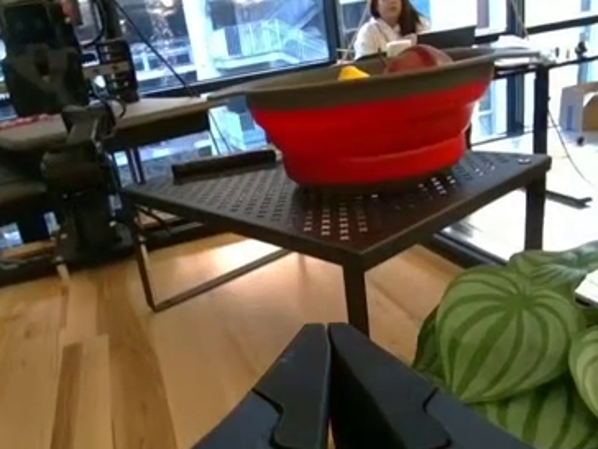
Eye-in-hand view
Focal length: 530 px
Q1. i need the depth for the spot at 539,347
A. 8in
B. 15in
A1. A

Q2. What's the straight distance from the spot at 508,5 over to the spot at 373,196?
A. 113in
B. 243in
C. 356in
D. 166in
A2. D

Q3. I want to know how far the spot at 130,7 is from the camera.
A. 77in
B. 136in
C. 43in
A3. B

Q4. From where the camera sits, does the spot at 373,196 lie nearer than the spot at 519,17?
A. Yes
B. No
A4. A

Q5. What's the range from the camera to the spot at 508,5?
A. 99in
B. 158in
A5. B

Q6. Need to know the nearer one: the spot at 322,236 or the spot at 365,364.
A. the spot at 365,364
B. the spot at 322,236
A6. A

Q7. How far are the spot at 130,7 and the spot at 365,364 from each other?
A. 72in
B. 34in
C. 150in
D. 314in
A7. C

